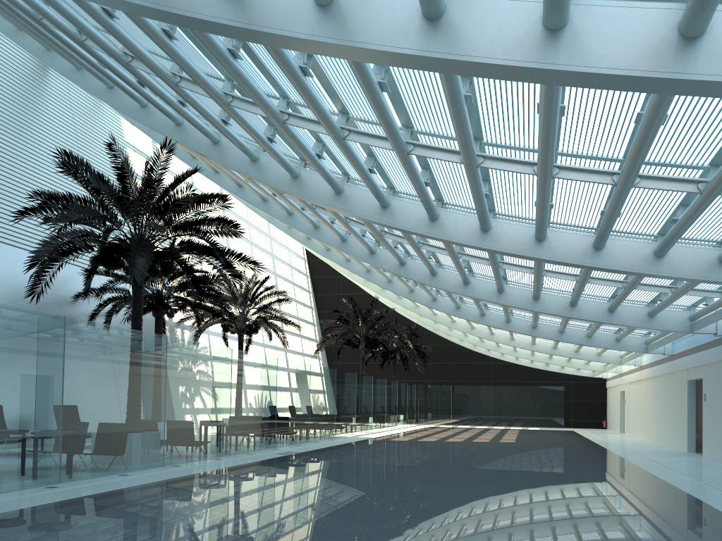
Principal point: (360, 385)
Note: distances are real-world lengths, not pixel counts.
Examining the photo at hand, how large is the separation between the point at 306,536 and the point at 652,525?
13.7 feet

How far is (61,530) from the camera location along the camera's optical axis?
255 inches

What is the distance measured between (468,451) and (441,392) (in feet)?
73.2

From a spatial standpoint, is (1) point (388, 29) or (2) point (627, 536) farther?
(2) point (627, 536)

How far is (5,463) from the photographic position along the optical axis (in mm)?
8650

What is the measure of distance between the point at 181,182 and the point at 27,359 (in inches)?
258

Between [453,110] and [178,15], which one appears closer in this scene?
[178,15]

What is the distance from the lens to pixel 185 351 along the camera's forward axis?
1316 centimetres

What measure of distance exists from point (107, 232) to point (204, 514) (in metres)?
9.25

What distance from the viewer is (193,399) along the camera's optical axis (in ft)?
44.2

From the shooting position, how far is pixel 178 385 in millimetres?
12880

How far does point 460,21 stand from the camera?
15.9 feet

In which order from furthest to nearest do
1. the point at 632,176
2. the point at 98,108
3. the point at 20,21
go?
the point at 98,108 > the point at 20,21 > the point at 632,176

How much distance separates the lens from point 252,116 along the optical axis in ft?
34.0

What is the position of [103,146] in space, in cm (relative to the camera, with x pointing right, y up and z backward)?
(-964, 896, -2306)

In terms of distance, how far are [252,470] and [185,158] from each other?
11784 mm

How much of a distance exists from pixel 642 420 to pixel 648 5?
25.0 m

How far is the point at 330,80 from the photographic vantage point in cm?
760

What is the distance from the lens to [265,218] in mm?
25283

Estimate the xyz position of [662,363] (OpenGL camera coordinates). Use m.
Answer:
(11.18, 0.78, -22.80)

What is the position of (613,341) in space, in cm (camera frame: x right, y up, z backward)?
(886, 150, -2160)

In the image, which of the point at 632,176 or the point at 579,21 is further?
the point at 632,176

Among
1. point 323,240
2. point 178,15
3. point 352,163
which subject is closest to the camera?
point 178,15
